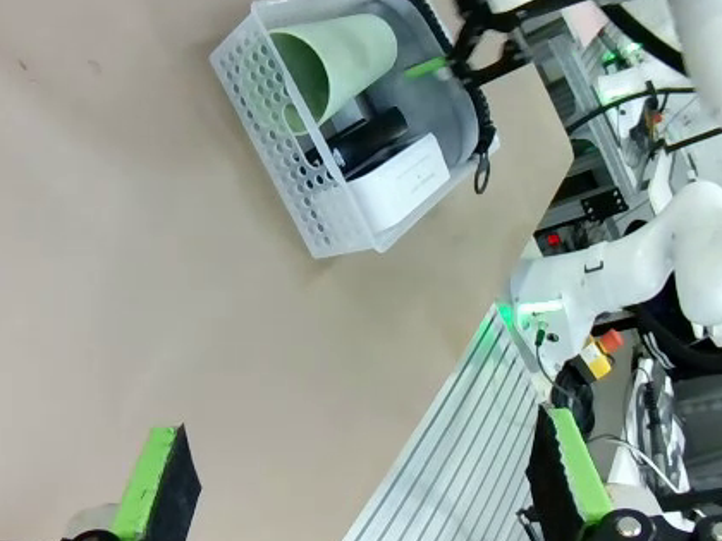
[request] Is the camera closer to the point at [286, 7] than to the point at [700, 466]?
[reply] Yes.
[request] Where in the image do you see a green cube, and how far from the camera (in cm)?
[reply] This image doesn't seem to have a green cube in it.
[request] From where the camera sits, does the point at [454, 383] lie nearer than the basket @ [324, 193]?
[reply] No.
